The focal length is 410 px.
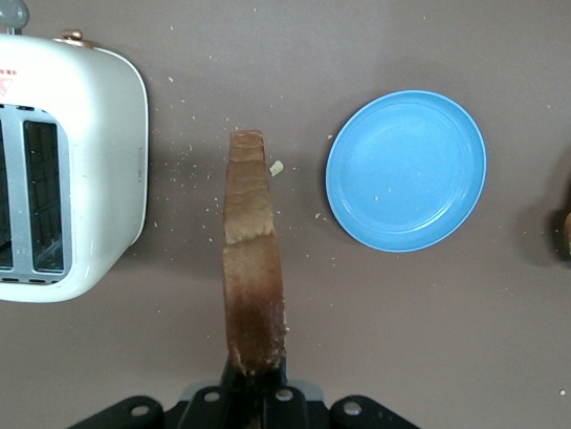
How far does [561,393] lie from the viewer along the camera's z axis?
0.64m

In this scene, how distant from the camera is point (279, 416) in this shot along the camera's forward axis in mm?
106

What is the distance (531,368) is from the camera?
24.42 inches

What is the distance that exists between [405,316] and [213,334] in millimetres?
271

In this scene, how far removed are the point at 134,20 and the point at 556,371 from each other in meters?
0.76

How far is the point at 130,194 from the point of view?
16.48 inches

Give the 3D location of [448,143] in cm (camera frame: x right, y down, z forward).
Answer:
(20.1, -8.8, 49.7)

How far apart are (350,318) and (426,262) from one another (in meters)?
0.13

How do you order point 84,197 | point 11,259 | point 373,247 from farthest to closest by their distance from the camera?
point 373,247 → point 11,259 → point 84,197

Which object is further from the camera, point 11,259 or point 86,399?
point 86,399

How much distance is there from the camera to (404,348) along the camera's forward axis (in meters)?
0.59

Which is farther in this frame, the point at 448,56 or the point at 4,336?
the point at 4,336

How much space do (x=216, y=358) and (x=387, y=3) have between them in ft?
1.64

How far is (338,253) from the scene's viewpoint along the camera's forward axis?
0.54m

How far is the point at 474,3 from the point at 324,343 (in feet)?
1.54

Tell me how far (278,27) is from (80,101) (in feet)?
0.79

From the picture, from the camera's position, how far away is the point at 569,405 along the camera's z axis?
2.122 ft

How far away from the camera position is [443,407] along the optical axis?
62.8 centimetres

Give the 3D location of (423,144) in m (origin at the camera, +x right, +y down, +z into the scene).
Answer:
(0.169, -0.086, 0.496)

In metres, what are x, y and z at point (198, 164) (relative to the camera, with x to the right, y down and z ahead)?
(-0.105, -0.061, 0.488)

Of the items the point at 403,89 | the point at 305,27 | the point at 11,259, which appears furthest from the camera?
the point at 403,89

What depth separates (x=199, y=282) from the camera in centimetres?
53.4

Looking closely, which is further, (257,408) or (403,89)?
(403,89)
